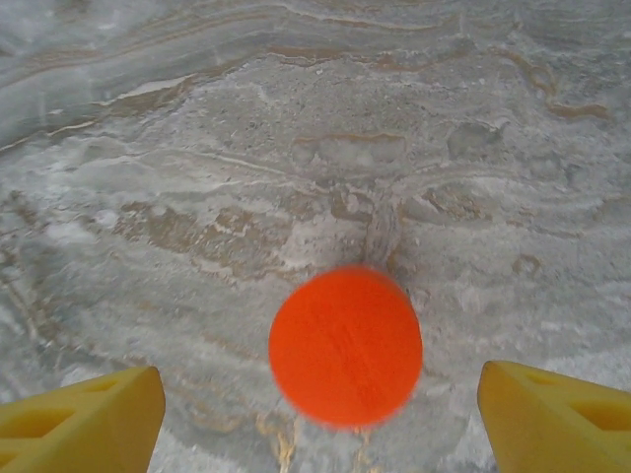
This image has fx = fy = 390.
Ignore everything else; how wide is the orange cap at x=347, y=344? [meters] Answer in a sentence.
A gripper closing on the orange cap at x=347, y=344 needs an opening of about 0.049 m.
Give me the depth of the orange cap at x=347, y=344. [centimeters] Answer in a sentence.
The z-distance from the camera to the orange cap at x=347, y=344 is 12.1 cm.
